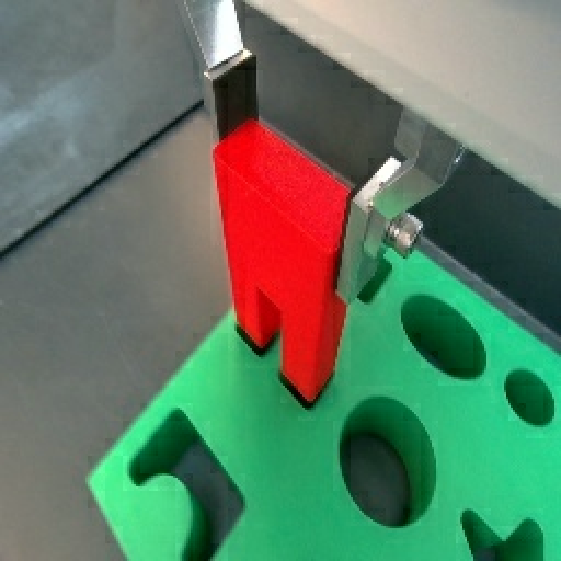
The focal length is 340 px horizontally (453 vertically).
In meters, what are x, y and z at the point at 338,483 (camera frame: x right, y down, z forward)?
(0.035, 0.082, 0.183)

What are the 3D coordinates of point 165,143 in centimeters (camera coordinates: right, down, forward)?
(-12.7, -12.0, 39.9)

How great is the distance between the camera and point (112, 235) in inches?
13.32

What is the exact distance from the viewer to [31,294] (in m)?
0.31

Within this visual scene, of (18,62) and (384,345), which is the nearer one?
(384,345)

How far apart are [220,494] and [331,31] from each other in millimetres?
217

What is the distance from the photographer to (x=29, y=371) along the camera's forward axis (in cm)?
27.7

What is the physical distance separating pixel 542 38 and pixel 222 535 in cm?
23.3

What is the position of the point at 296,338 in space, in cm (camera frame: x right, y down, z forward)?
(1.1, 2.2, 17.3)

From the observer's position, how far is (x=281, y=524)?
175 mm

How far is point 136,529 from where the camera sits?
6.99 inches

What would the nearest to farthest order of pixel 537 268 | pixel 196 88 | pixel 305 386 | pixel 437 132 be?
1. pixel 437 132
2. pixel 305 386
3. pixel 537 268
4. pixel 196 88

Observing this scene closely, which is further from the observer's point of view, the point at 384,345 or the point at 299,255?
the point at 384,345

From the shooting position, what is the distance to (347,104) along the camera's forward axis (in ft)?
1.06

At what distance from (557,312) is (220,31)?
0.949 feet

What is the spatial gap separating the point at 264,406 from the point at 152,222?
208 millimetres

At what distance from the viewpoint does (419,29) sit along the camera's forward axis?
0.07 meters

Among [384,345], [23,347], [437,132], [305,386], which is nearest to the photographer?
[437,132]

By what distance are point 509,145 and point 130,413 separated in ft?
0.87

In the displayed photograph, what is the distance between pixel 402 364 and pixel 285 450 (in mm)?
82

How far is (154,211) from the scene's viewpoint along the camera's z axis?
0.35 meters

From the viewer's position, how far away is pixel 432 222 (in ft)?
1.01

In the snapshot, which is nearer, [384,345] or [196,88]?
[384,345]
